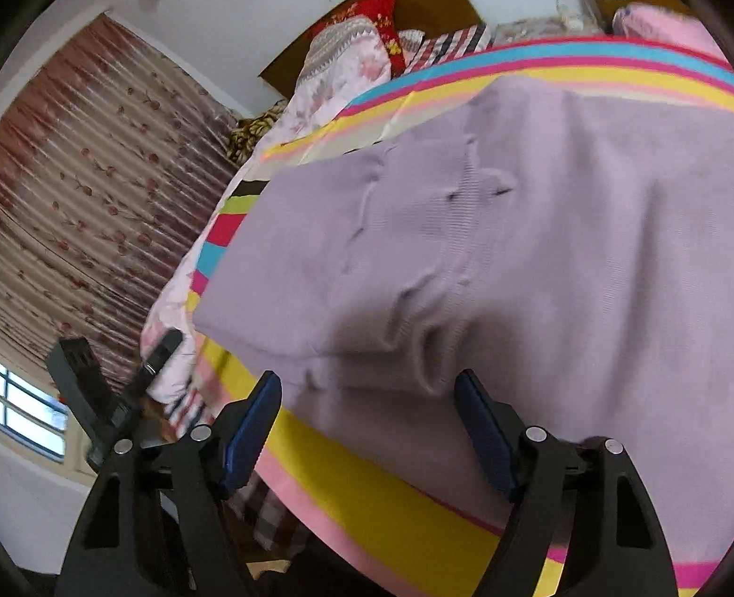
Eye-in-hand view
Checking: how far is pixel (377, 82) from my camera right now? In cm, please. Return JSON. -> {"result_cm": 83.7}
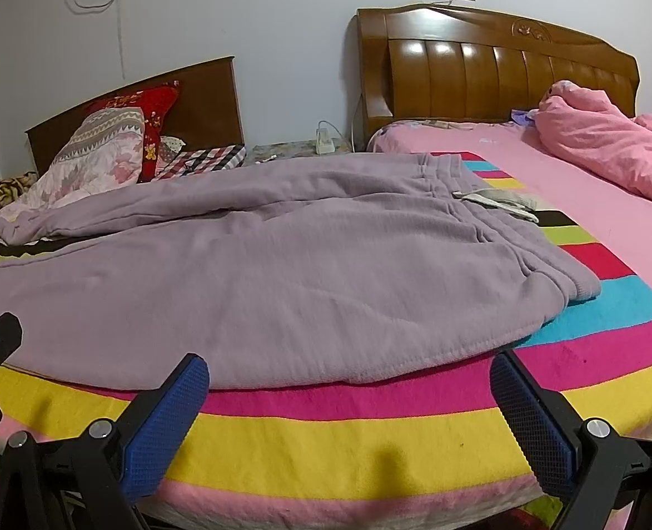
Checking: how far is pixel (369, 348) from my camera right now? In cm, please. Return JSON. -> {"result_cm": 19.9}
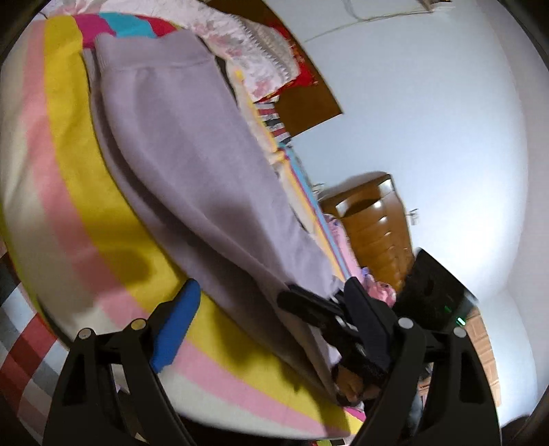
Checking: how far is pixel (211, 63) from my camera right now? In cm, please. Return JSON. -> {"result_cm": 18.3}
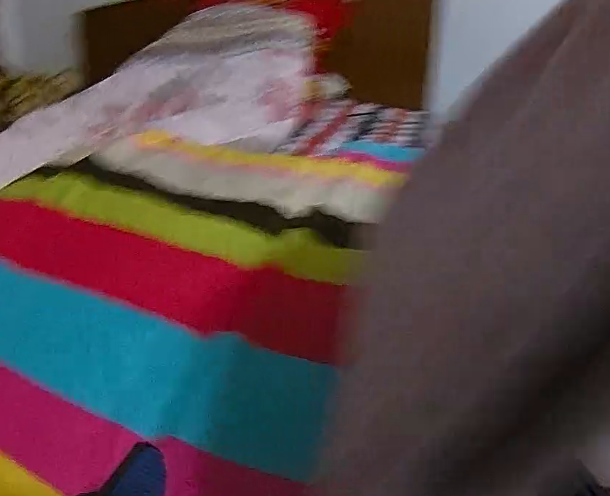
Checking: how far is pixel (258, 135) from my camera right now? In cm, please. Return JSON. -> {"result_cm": 94.7}
